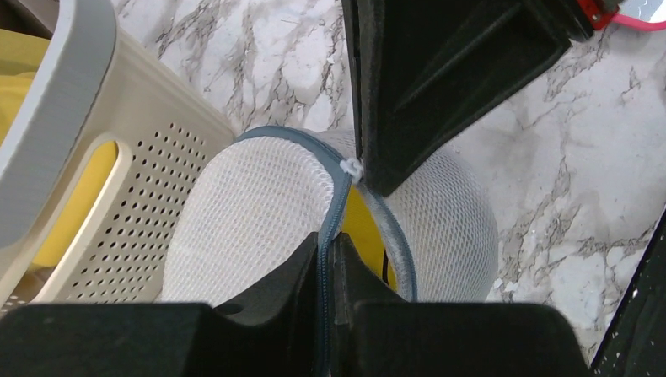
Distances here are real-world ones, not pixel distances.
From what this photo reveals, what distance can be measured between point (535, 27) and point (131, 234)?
274 millimetres

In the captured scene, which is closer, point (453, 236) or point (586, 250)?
point (453, 236)

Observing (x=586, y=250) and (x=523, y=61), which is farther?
(x=586, y=250)

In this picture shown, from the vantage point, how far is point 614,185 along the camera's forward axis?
285 millimetres

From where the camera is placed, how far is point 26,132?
16.8cm

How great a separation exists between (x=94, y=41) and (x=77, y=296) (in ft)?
0.556

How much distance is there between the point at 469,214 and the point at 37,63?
12.53 inches

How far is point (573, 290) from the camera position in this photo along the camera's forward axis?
276mm

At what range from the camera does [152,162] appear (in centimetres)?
25.7

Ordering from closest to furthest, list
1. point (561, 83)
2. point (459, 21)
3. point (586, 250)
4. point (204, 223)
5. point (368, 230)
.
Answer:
point (459, 21) → point (368, 230) → point (204, 223) → point (586, 250) → point (561, 83)

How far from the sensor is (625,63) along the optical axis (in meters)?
0.301

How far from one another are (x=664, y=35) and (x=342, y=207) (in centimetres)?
34.6

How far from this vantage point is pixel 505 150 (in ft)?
1.012

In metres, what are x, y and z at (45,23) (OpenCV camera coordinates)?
(-0.202, -0.116, 0.262)

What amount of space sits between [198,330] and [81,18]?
0.661 ft

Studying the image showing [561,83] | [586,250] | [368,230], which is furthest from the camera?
[561,83]

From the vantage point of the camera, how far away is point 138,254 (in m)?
0.285

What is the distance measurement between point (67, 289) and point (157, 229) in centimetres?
7.0

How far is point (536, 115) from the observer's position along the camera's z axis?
308 mm

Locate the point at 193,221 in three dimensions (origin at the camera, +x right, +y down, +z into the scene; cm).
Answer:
(-7.9, 1.9, 20.9)

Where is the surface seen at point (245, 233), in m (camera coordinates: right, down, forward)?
(-0.043, 0.022, 0.182)

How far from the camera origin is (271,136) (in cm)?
18.3

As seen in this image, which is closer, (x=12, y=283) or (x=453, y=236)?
(x=453, y=236)
